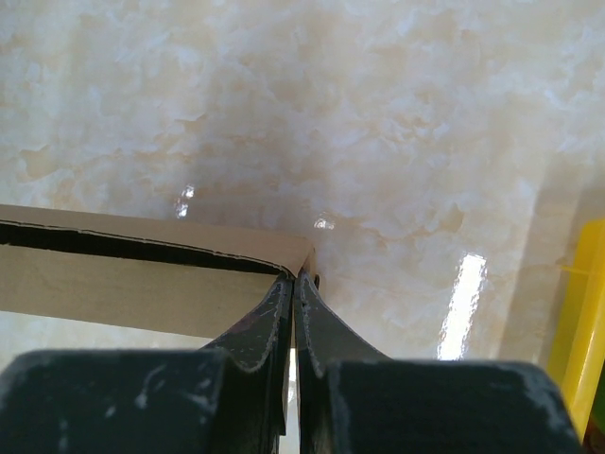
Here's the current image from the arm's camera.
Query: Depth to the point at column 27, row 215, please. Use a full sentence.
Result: In camera coordinates, the point at column 27, row 215 has a depth of 16.8 cm.
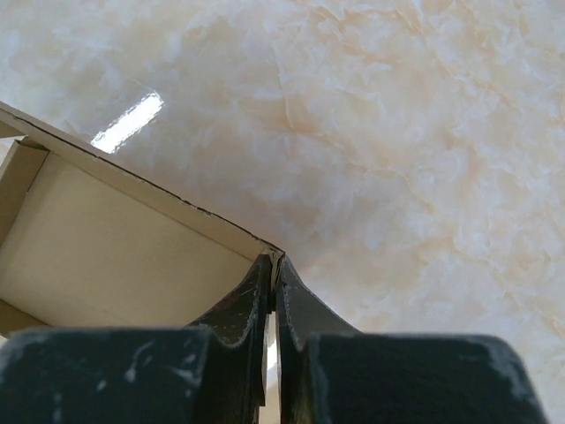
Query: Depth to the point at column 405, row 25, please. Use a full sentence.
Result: In camera coordinates, the point at column 405, row 25 has a depth of 28.4 cm.
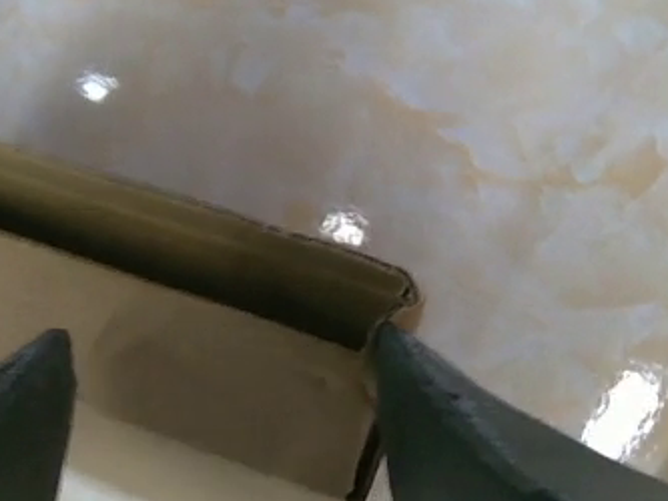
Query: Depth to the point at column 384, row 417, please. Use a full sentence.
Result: In camera coordinates, the point at column 384, row 417 has a depth of 14.6 cm.
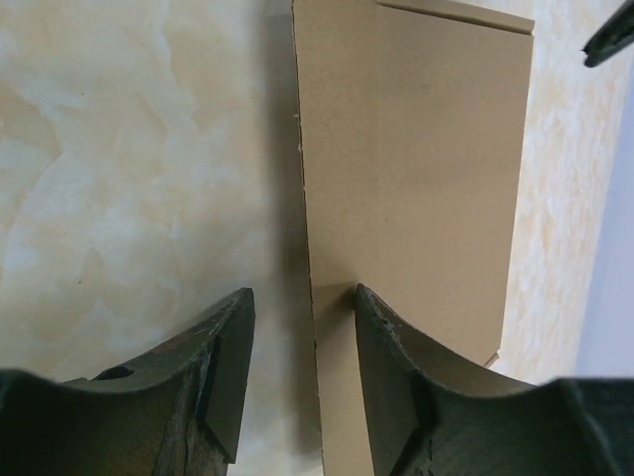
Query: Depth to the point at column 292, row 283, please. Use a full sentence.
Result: In camera coordinates, the point at column 292, row 283 has a depth of 16.8 cm.
